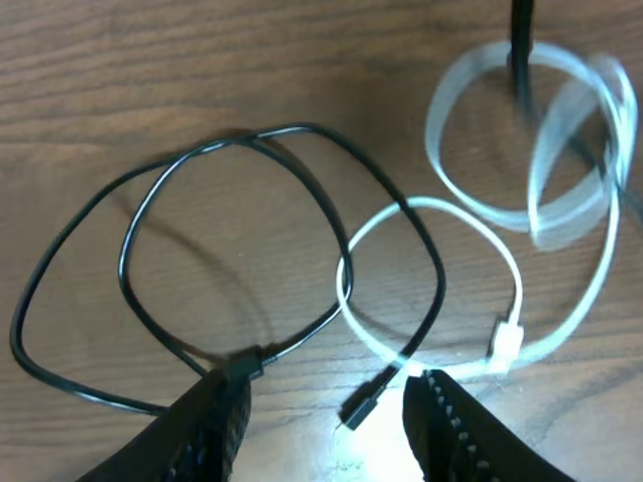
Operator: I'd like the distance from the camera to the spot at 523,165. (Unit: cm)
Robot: around 23.3 centimetres
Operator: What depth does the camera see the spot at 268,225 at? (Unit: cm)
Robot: around 25.4 centimetres
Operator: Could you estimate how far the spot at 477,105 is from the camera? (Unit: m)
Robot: around 0.237 metres
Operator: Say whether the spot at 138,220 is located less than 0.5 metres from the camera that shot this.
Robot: yep
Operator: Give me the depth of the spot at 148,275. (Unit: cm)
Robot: around 26.6 centimetres
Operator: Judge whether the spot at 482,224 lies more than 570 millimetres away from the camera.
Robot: nope
